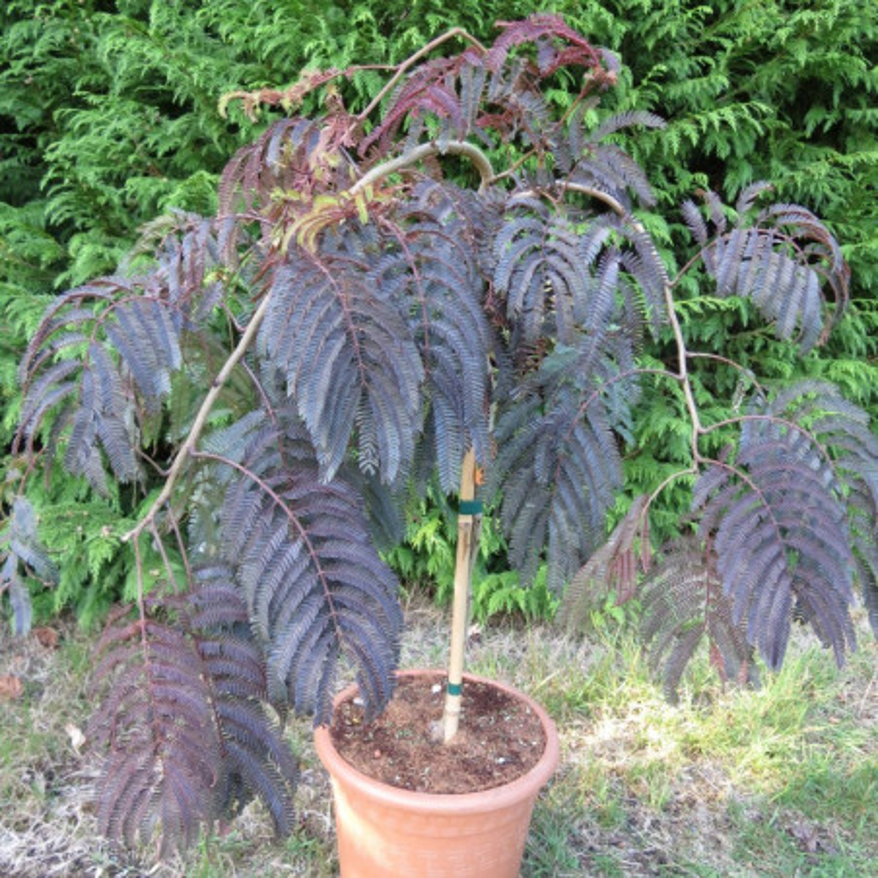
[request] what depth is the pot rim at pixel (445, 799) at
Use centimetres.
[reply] Its depth is about 180.5 centimetres.
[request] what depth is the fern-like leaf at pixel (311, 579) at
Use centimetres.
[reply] Its depth is about 148.5 centimetres.
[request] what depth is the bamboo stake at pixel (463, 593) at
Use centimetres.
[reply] Its depth is about 193.2 centimetres.
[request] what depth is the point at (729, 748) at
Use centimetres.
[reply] Its depth is about 258.8 centimetres.
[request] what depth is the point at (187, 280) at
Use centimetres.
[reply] Its depth is about 157.3 centimetres.
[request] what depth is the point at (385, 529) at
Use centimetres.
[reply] Its depth is about 172.0 centimetres.
